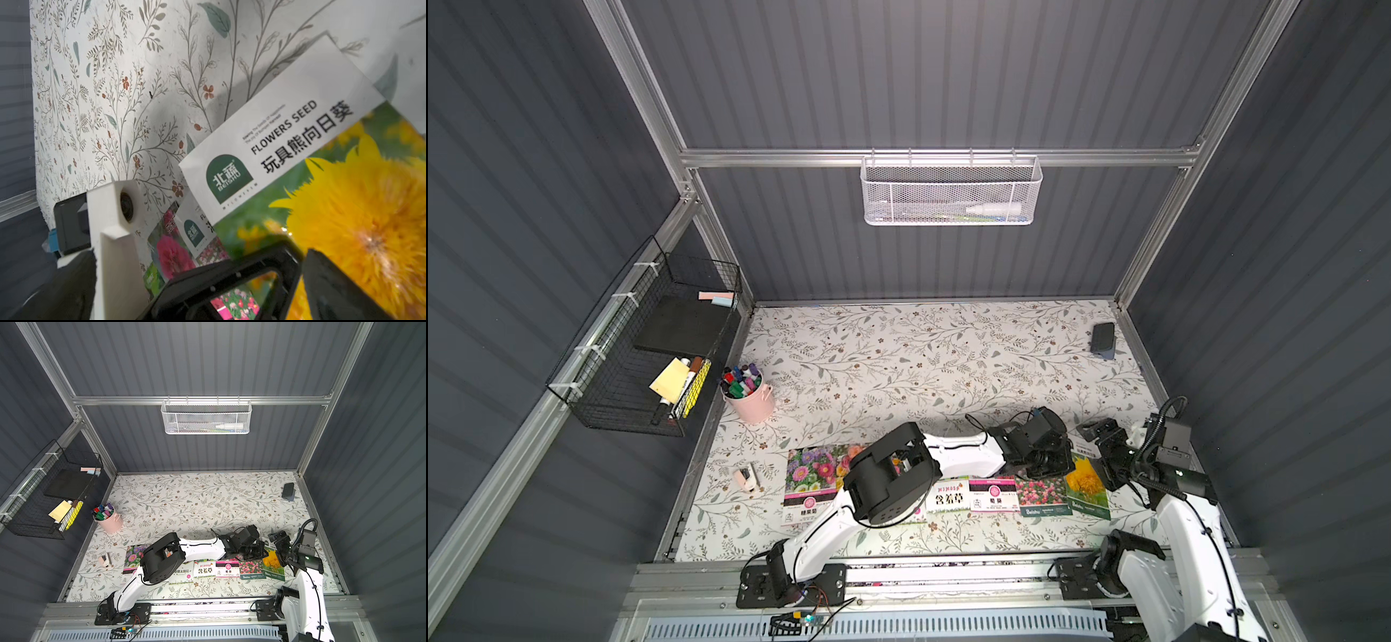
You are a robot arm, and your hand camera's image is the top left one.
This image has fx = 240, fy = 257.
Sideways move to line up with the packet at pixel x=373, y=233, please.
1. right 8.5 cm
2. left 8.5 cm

1

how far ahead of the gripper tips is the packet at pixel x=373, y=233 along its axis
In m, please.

0.024 m.

